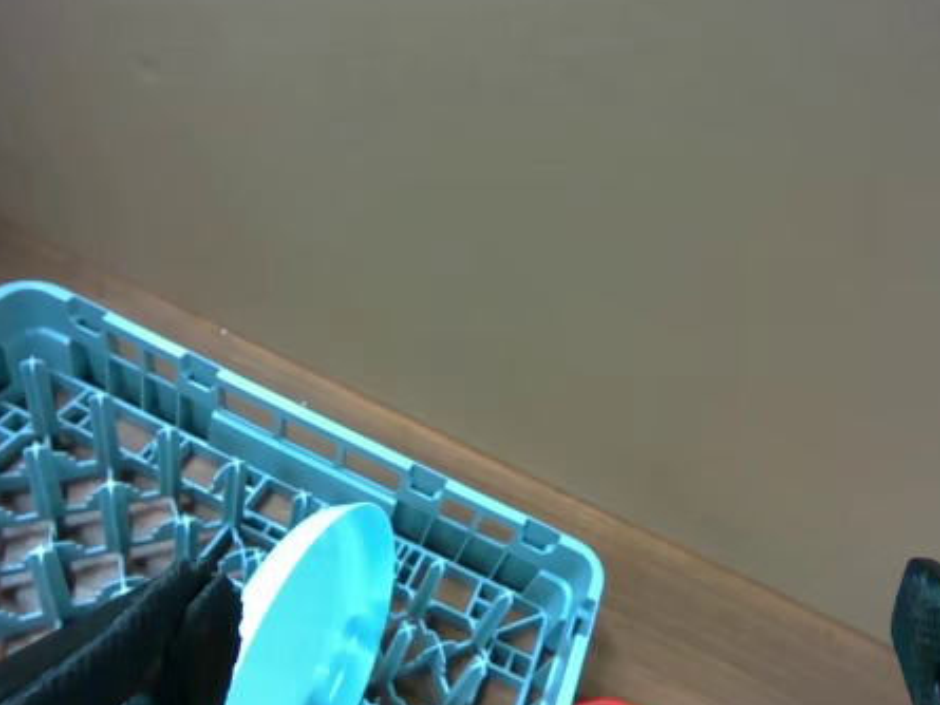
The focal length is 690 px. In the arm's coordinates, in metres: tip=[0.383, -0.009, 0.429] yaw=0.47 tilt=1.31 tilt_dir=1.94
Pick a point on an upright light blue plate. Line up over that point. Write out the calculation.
Upright light blue plate: at (313, 602)
Going straight down, the gripper lands: below the picture
Error right in the picture ≈ -0.034 m
Error up in the picture ≈ 0.151 m
Picture right, in the arm's axes = (cos(yaw), sin(yaw)) = (cos(0.47), sin(0.47)) = (0.892, 0.453)
Picture up, in the arm's axes = (-sin(yaw), cos(yaw)) = (-0.453, 0.892)
Move = error right × picture right + error up × picture up = -0.034 × (0.892, 0.453) + 0.151 × (-0.453, 0.892) = (-0.099, 0.119) m
Target = tip + move = (0.383, -0.009) + (-0.099, 0.119) = (0.284, 0.110) m
Length of the move = √((-0.099)² + 0.119²) = 0.155 m
Lined up already (within 0.02 m)? 0.155 ≥ 0.02, so no
